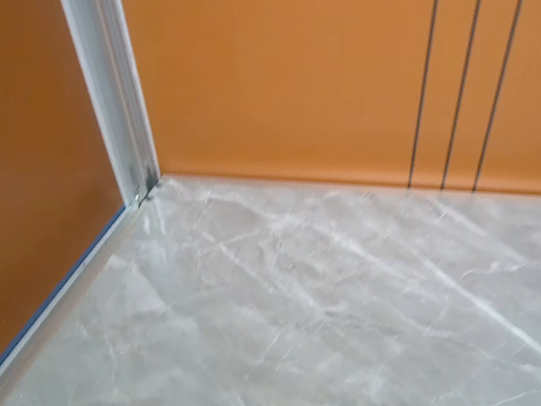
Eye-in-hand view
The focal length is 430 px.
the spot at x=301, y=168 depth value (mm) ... 532
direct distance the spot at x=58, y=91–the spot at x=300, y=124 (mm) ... 253
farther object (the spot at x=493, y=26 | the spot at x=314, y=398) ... spot at x=493, y=26
